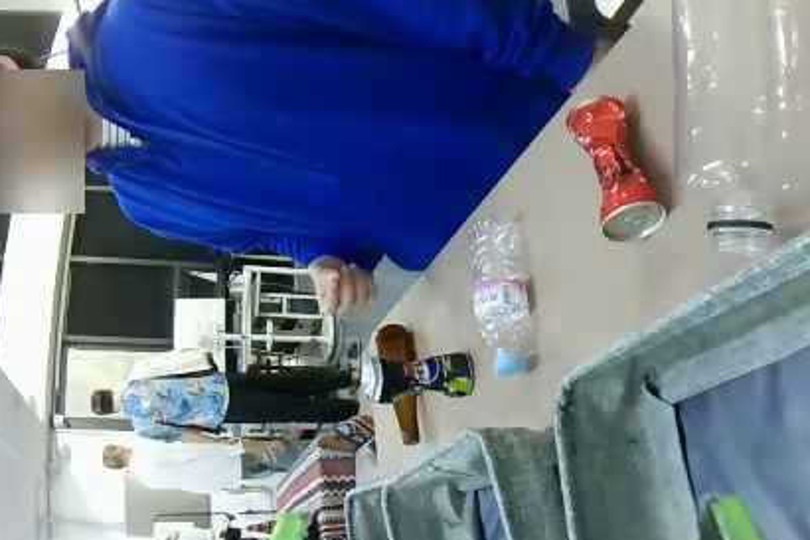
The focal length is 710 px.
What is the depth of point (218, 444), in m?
4.84
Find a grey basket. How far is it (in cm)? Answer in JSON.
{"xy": [658, 400], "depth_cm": 51.9}
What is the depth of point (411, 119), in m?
0.85
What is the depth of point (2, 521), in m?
3.75
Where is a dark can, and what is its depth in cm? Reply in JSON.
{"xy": [447, 374], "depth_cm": 86.3}
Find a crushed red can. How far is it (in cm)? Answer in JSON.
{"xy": [631, 212], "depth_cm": 53.0}
